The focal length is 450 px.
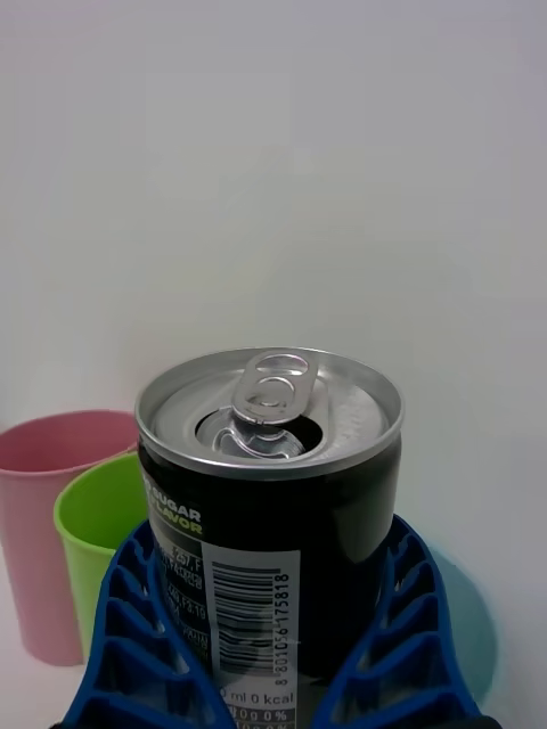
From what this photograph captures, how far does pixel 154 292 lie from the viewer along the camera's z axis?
1.631ft

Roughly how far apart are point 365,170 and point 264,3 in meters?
0.162

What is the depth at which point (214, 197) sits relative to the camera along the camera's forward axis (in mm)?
411

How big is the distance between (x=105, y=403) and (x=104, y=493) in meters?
0.220

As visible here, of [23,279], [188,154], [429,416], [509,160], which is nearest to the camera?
[509,160]

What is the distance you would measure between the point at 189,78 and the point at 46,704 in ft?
1.959

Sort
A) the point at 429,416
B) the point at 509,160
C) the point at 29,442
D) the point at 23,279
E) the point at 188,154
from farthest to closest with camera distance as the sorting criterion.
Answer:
1. the point at 23,279
2. the point at 29,442
3. the point at 188,154
4. the point at 429,416
5. the point at 509,160

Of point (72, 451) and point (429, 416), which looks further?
point (72, 451)

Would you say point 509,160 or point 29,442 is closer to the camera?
point 509,160

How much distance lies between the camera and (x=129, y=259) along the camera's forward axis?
1.686 ft

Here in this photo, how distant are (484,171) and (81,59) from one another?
443 mm

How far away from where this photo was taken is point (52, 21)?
0.487 meters

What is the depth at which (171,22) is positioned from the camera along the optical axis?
1.306 feet

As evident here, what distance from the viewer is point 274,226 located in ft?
1.239

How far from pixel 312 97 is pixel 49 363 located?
52.6 centimetres

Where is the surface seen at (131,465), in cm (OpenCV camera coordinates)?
(-13.2, 9.4, 43.1)

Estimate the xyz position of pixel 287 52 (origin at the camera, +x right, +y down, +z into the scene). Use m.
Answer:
(0.014, -0.243, 0.341)

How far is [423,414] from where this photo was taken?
33.9 cm

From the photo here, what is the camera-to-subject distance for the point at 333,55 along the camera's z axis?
1.062 ft

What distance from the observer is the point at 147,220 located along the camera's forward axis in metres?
0.479

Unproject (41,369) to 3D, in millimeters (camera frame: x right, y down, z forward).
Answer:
(-347, 3, 681)

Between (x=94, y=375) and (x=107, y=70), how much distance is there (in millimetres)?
359
